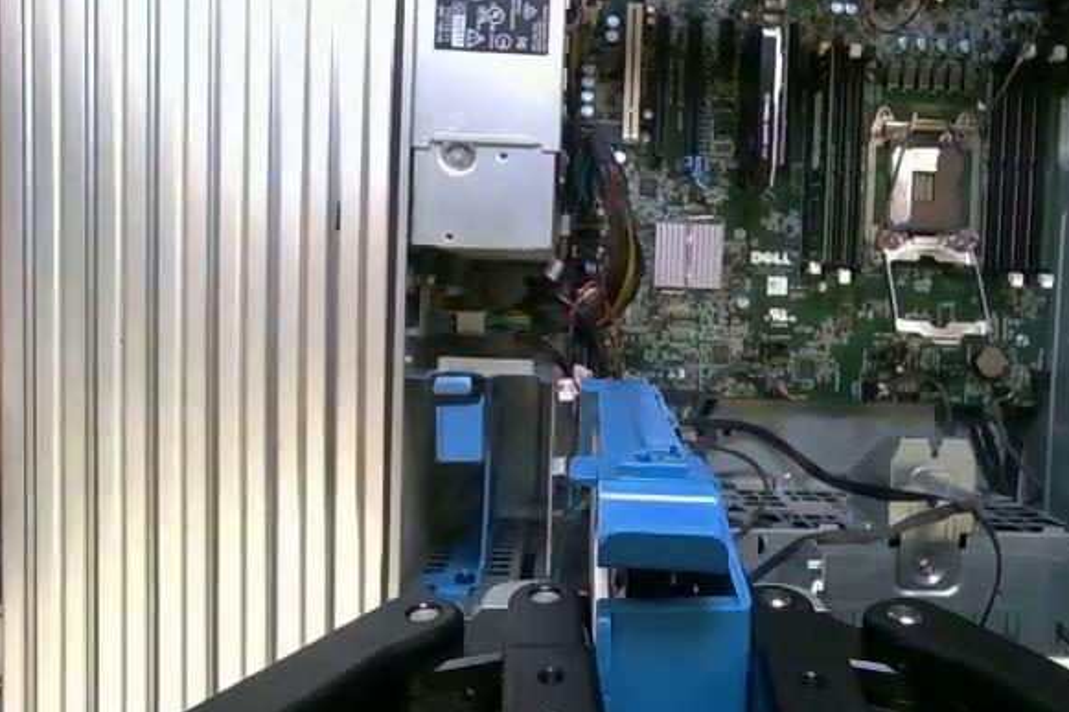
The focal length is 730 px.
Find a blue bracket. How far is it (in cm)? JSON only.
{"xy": [674, 648], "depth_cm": 10.7}
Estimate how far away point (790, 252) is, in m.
0.486
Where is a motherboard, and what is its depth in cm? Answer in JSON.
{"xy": [828, 126], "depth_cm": 47.8}
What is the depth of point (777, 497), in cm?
47.1
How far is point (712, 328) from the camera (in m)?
0.487
